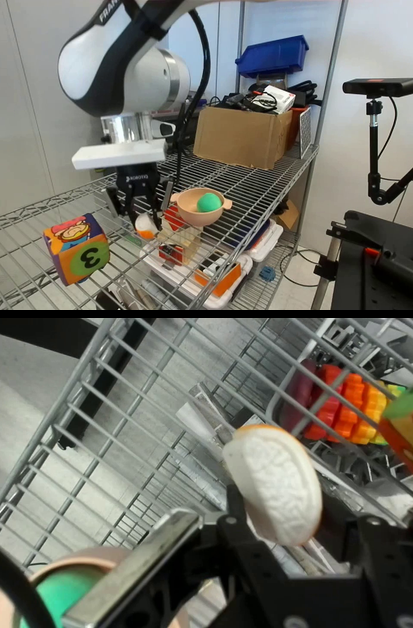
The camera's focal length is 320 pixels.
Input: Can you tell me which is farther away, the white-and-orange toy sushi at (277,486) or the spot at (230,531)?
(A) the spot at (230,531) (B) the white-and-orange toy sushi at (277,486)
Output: B
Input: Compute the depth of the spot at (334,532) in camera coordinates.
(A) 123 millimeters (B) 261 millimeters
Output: A
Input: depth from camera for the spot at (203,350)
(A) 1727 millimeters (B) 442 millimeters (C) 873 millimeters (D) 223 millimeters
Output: C
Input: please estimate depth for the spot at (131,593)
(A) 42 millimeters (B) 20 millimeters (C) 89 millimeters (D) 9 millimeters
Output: C
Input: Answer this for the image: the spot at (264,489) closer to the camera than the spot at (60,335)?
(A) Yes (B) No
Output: A
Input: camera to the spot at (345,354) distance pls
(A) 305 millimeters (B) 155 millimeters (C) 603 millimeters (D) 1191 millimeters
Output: C
